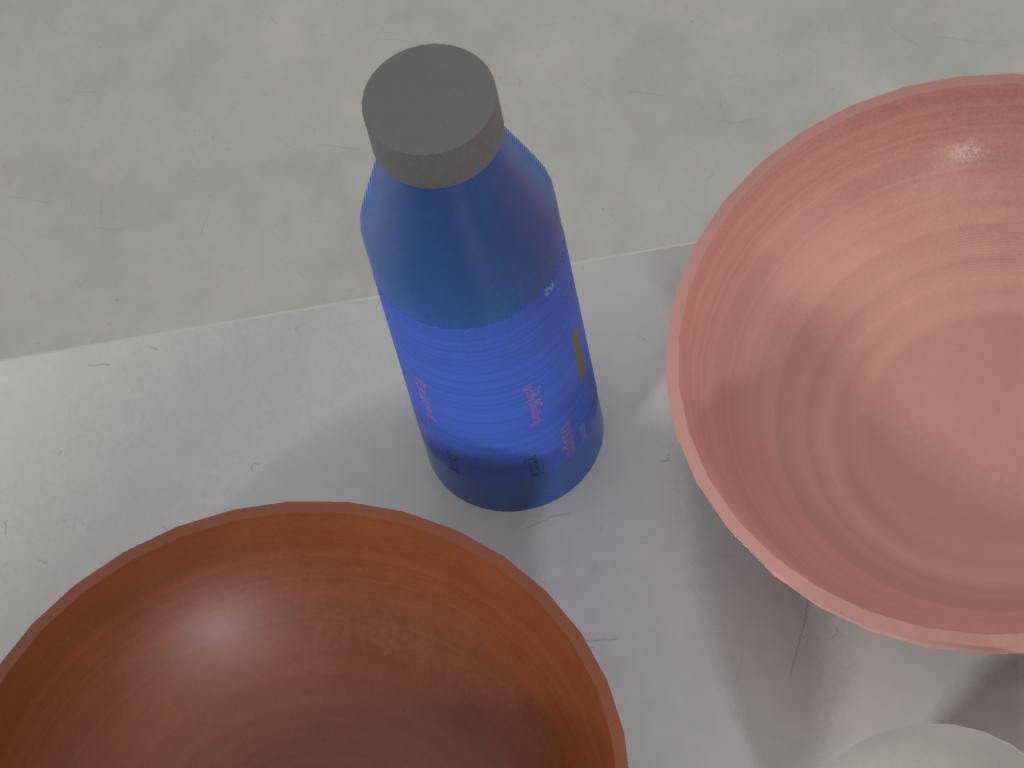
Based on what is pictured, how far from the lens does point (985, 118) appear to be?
0.894 meters

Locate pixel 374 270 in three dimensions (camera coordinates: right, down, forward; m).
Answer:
(-0.032, -0.026, 0.816)

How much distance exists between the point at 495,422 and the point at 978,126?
0.150 metres

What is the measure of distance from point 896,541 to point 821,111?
0.992 meters

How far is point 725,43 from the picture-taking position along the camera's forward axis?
186.9cm

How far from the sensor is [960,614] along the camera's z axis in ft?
2.768

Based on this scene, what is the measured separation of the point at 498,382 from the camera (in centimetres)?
83.6

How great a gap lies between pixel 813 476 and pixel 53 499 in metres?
0.196

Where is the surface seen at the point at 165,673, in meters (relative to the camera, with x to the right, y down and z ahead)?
(-0.084, 0.070, 0.856)

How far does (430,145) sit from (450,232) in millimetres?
28

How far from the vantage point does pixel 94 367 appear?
928 mm

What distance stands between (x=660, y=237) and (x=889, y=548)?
954 mm

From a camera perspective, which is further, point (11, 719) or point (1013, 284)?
point (1013, 284)

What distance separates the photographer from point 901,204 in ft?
2.956

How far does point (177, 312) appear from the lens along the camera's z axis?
71.88 inches

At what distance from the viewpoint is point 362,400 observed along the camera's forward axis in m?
0.912

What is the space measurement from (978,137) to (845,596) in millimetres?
132

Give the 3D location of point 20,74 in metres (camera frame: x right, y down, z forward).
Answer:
(-0.267, -0.168, 1.919)

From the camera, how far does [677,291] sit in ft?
2.844

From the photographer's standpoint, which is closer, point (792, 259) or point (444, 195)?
point (444, 195)
